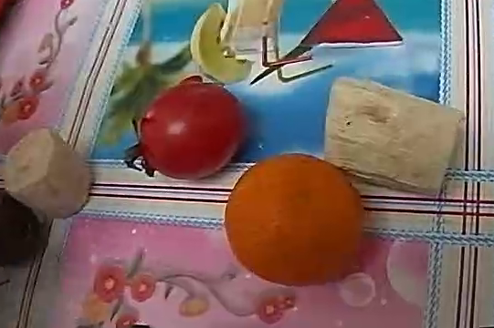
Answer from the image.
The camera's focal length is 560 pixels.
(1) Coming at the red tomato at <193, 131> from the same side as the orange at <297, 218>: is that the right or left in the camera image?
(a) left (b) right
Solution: (b) right
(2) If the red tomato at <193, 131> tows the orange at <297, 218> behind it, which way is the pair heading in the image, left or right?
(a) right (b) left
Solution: (b) left
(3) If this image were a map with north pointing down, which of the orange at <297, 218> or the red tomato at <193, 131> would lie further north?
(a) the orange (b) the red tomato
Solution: (a) the orange
